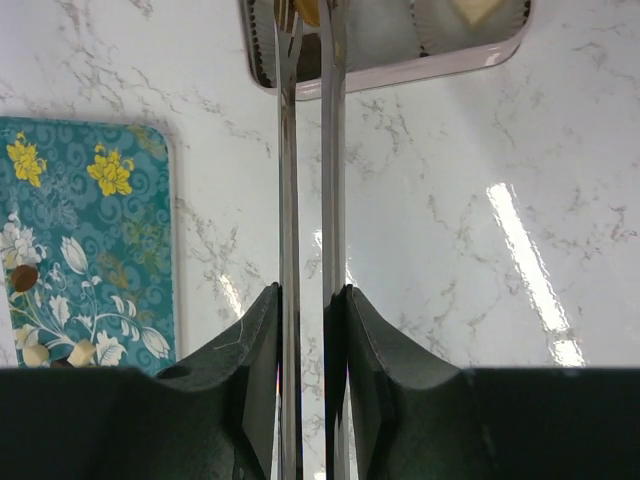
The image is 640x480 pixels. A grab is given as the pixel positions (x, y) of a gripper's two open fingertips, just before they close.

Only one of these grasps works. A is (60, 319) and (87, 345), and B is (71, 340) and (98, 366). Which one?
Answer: B

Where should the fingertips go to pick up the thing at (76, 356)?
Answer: [[74, 341], [96, 363]]

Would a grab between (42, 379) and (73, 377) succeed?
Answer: No

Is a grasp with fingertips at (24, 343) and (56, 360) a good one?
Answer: Yes

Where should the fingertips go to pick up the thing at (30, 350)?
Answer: [[35, 335], [42, 364]]

